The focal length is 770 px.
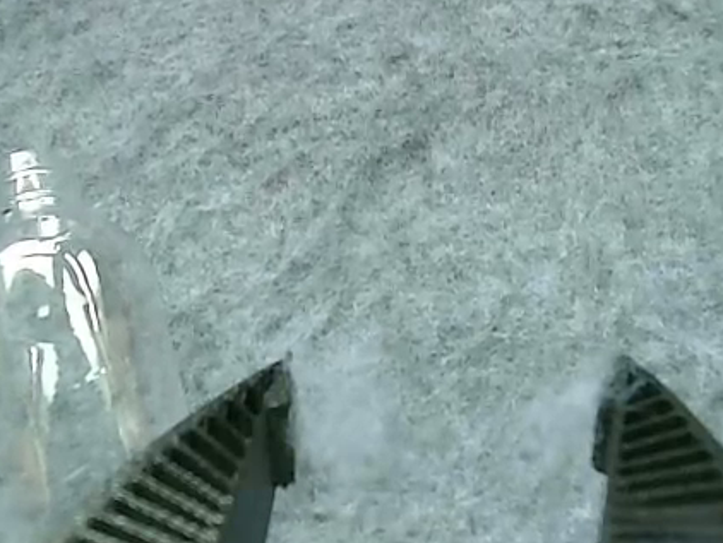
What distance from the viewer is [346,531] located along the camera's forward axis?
0.505ft

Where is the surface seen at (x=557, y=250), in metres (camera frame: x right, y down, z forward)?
(0.044, -0.005, 0.176)

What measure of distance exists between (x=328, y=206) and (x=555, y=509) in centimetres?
8.3

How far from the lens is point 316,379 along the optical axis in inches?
6.56

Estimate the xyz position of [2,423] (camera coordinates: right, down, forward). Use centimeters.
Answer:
(-7.8, 3.3, 16.6)

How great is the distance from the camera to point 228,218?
0.602 ft

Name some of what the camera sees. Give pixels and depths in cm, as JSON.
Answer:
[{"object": "uncapped bottle", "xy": [45, 357], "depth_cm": 17.2}]

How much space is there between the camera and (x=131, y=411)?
166mm

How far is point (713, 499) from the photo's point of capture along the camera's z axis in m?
0.097

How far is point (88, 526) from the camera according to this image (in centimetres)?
9.2

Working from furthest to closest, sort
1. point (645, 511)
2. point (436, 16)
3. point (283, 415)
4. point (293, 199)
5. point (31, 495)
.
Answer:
point (436, 16) > point (293, 199) > point (31, 495) > point (283, 415) > point (645, 511)

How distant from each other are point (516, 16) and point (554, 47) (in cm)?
1.4

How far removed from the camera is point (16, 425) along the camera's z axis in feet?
0.544

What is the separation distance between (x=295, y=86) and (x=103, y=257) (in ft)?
0.212

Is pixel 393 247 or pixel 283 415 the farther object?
pixel 393 247

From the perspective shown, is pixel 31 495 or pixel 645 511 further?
pixel 31 495

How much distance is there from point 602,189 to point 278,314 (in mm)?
80

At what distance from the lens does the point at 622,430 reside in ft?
0.374
